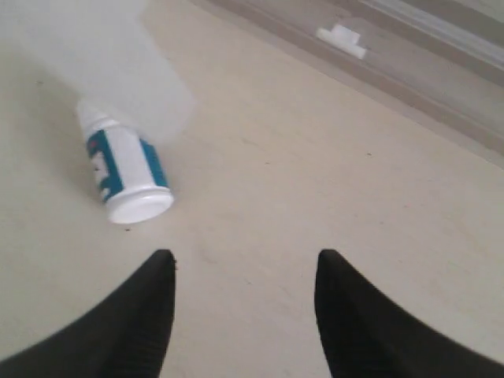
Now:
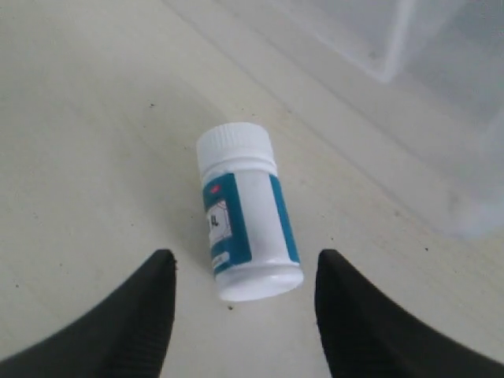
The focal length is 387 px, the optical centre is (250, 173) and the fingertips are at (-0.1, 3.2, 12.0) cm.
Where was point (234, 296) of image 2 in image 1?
[121, 218]
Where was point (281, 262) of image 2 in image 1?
[148, 188]
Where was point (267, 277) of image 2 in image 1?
[139, 199]
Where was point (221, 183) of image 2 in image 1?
[97, 138]
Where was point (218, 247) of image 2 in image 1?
[101, 185]
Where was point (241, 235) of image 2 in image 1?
[115, 173]
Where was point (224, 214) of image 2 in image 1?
[102, 161]
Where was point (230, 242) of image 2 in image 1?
[108, 180]
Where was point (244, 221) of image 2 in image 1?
[117, 163]
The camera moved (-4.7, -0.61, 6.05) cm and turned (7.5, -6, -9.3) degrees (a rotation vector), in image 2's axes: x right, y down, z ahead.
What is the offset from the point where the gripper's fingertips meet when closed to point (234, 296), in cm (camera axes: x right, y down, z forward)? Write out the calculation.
Match in image 1: (121, 218)
Lens distortion: small
Corrected for the turn = (121, 218) rotated by (-7.5, 6, 9.3) degrees = (153, 250)
Parallax in x = 153 - 234 = -81 px
Pixels from centre = 153 - 250 = -97 px
Depth = (focal length * move right - pixels from centre * move ahead) / parallax = (387 * (-4.7) - (-97) * 6.05) / (-81) = (-1818.9 - (-586.85)) / (-81) = -1232.05 / (-81) = 15.2 cm
Right of the camera = (x - centre x) * depth / focal length = (234 - 250) * 15.2 / 387 = -0.6 cm
Down from the camera = (y - centre y) * depth / focal length = (296 - 173) * 15.2 / 387 = 4.8 cm
From the fingertips = (right, down, depth) - fingertips = (-0.6, 4.8, 15.2) - (-0.1, 3.2, 12.0) = (-0.5, 1.6, 3.2) cm
Would the fingertips close on that exact spot? no
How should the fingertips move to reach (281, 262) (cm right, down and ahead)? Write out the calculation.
Match in image 1: (148, 188)
Lens distortion: small
Corrected for the turn = (148, 188) rotated by (-7.5, 6, 9.3) degrees = (184, 225)
Parallax in x = 184 - 281 = -97 px
Pixels from centre = 184 - 250 = -66 px
Depth = (focal length * move right - pixels from centre * move ahead) / parallax = (387 * (-4.7) - (-66) * 6.05) / (-97) = (-1818.9 - (-399.3)) / (-97) = -1419.6 / (-97) = 14.6 cm
Right of the camera = (x - centre x) * depth / focal length = (281 - 250) * 14.6 / 387 = 1.2 cm
Down from the camera = (y - centre y) * depth / focal length = (262 - 173) * 14.6 / 387 = 3.4 cm
From the fingertips = (right, down, depth) - fingertips = (1.2, 3.4, 14.6) - (-0.1, 3.2, 12.0) = (1.3, 0.2, 2.6) cm
Would the fingertips close on that exact spot? no
